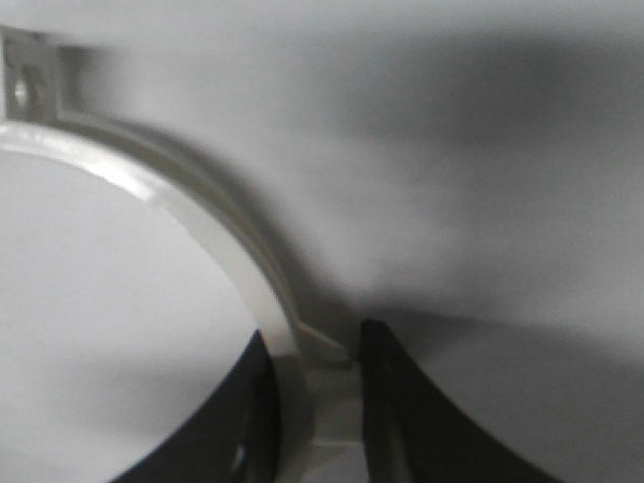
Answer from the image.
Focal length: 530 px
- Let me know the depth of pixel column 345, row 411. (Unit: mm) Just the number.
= 111
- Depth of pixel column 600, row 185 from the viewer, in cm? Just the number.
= 11.2
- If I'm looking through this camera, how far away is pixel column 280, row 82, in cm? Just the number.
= 11.4
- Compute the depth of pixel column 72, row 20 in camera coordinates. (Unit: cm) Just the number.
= 11.1
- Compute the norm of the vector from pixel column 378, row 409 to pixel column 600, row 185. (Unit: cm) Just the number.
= 6.7
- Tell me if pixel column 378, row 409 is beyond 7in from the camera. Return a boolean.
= False
